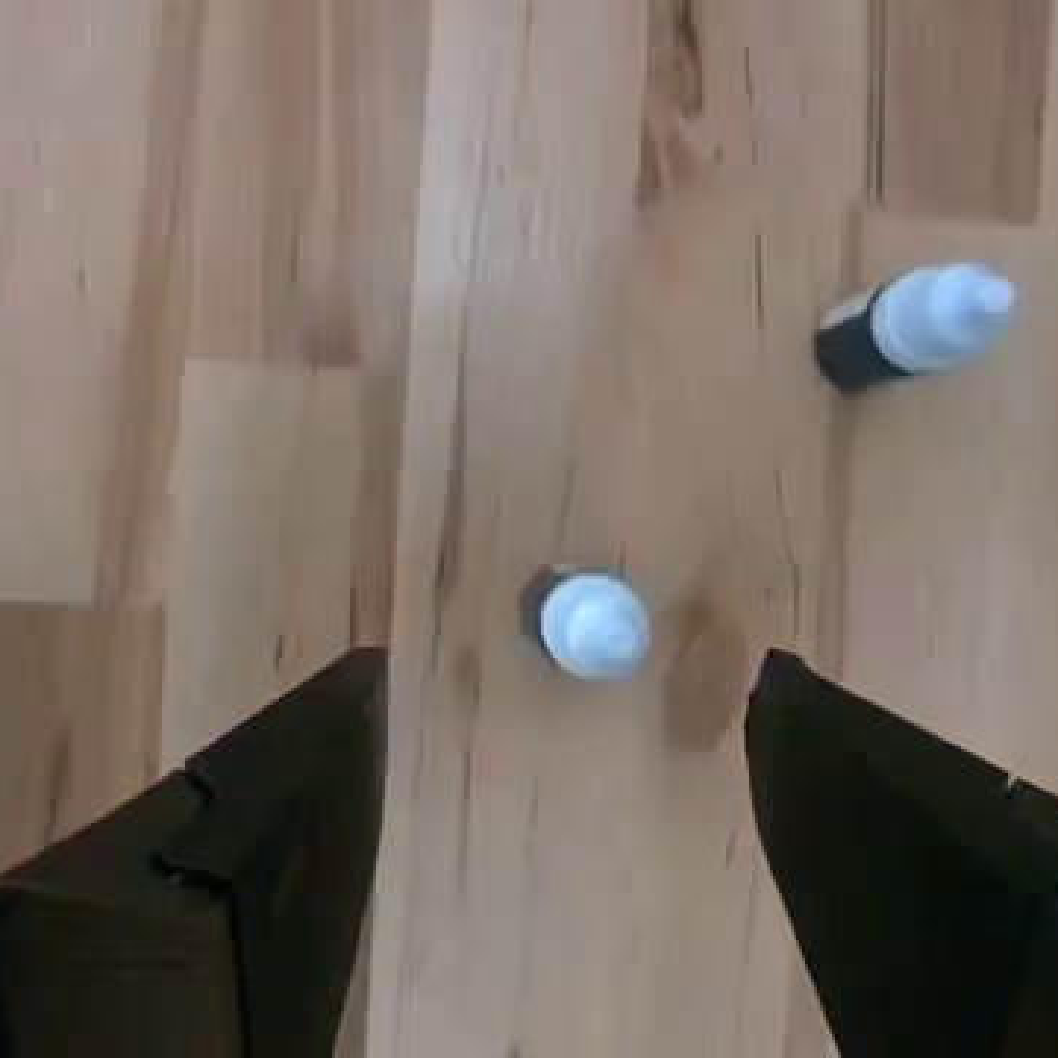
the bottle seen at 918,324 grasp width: 1.7 cm
